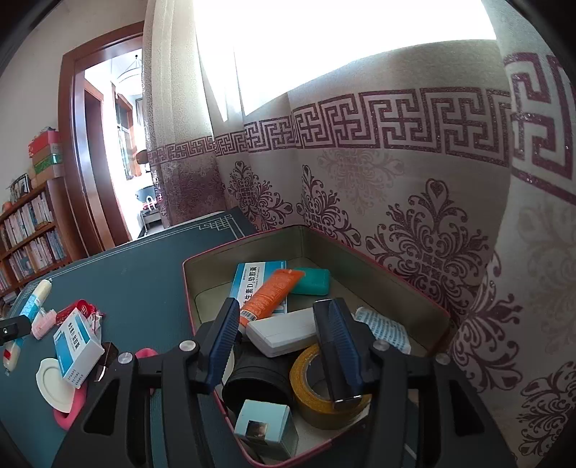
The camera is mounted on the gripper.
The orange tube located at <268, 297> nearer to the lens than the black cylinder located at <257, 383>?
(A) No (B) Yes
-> A
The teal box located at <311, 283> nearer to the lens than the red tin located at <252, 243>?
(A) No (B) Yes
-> B
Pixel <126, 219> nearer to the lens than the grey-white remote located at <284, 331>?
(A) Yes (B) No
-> B
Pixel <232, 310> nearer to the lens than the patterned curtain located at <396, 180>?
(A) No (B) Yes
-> B
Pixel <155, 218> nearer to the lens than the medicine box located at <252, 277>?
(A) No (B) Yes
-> A
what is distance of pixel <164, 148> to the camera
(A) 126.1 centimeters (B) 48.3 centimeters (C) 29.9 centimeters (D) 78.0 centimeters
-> B
